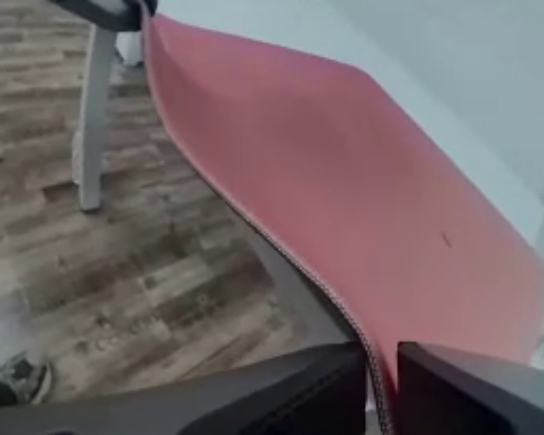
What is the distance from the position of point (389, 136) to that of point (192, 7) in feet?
1.032

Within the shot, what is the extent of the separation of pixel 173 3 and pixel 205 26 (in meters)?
0.063

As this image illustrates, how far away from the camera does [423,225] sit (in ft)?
0.754

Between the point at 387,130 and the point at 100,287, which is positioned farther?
the point at 100,287

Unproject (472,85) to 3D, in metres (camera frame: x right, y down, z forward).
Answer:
(0.501, -0.347, 0.671)

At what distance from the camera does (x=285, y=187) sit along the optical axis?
7.69 inches

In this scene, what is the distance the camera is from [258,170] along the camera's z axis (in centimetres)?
19.4

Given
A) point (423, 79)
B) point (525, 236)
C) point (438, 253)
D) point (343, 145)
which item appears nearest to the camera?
point (438, 253)

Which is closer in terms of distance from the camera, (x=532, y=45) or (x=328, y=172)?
(x=328, y=172)

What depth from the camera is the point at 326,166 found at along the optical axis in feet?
0.746

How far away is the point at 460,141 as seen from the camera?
502 millimetres

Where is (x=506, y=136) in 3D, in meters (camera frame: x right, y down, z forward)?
(0.582, -0.204, 0.644)

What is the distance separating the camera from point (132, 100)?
4.638 ft

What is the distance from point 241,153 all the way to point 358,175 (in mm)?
93

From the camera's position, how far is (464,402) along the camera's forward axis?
64 millimetres

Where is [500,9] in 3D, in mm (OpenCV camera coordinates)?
(530, -529, 556)

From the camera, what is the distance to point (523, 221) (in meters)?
0.390

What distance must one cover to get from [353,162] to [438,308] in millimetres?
130

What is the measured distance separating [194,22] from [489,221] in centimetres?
42.2

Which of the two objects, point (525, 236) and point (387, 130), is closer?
point (387, 130)

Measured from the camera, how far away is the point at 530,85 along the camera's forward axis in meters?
0.562

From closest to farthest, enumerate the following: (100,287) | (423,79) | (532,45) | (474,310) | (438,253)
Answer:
(474,310), (438,253), (532,45), (423,79), (100,287)

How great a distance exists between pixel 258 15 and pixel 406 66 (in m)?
0.523
